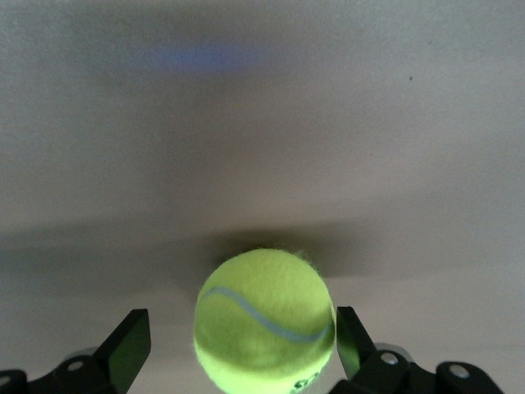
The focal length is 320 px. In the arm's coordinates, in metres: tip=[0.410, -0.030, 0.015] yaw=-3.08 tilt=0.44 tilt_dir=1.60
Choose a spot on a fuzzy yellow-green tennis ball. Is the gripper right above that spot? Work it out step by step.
Fuzzy yellow-green tennis ball: at (265, 327)
Going straight down, the gripper lands at: (245, 280)
Offset right in the image ≈ 0.011 m
Offset up in the image ≈ 0.027 m, after correcting for the viewing angle (in raw pixels, the point is below the landing spot)
Image right, in the arm's axes = (cos(yaw), sin(yaw)) = (cos(-3.08), sin(-3.08)) = (-0.998, -0.062)
Image up, in the arm's axes = (-sin(yaw), cos(yaw)) = (0.062, -0.998)
Move = offset right * image right + offset up * image up = 0.011 * (-0.998, -0.062) + 0.027 * (0.062, -0.998) = (-0.009, -0.028) m
Target = tip + move = (0.410, -0.030) + (-0.009, -0.028) = (0.401, -0.058) m
Length of the move = sqrt((-0.009)^2 + (-0.028)^2) = 0.029 m
Lined up (within 0.02 m)? 0.029 >= 0.02, so no
